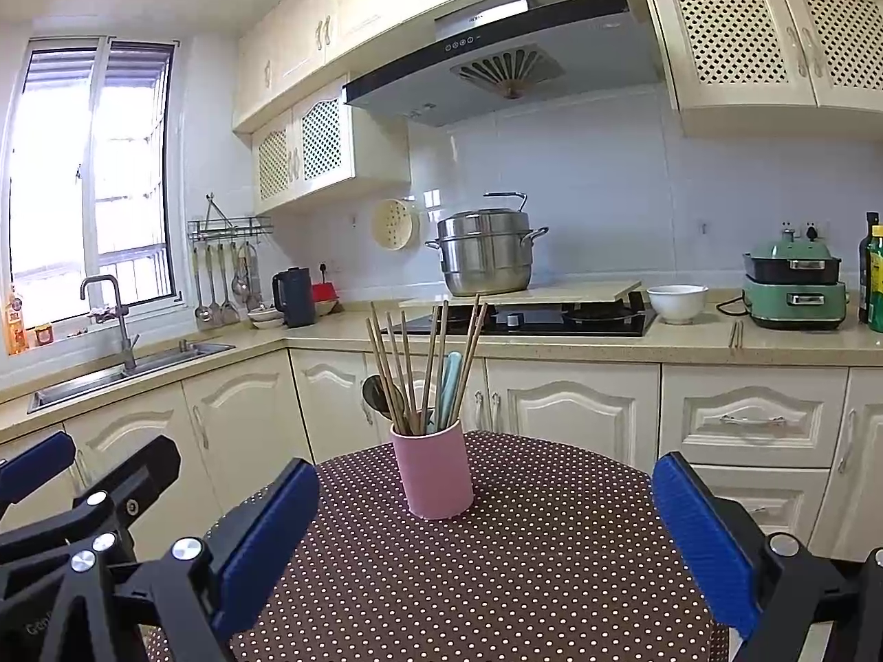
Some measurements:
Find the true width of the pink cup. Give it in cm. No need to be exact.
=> 8 centimetres
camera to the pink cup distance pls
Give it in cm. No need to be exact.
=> 44 centimetres
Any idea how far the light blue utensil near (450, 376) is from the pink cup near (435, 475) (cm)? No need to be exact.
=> 12 centimetres
